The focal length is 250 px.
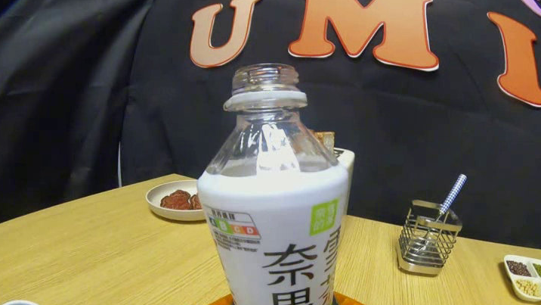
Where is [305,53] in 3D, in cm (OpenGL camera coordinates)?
(7.4, 26.4, -52.4)

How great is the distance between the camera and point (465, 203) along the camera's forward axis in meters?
0.382

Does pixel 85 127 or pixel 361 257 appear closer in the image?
pixel 361 257

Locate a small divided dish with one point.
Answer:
(534, 278)

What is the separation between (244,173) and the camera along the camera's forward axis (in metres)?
0.074

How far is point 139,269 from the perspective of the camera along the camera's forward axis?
0.267m

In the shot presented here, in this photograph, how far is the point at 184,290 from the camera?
231 millimetres

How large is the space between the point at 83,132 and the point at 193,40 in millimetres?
594

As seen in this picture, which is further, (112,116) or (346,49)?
(112,116)

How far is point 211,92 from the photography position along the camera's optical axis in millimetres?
697

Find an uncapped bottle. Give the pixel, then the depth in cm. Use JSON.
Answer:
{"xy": [281, 246], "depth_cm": 7.2}

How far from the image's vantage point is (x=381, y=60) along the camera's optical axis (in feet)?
1.443

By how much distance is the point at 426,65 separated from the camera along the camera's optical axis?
39.7 cm

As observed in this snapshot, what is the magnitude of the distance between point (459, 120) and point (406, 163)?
0.155 meters

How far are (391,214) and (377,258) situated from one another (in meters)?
0.193

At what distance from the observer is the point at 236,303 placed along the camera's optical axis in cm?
9.1

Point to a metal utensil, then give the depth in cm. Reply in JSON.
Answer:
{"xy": [452, 194], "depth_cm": 31.2}

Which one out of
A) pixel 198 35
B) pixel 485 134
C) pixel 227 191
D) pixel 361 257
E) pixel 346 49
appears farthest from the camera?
pixel 198 35

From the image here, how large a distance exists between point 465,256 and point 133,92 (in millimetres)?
1226

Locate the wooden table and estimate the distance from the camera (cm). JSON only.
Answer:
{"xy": [114, 253], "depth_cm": 29.4}

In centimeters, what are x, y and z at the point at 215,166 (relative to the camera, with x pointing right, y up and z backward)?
(-1.9, -0.5, -8.3)
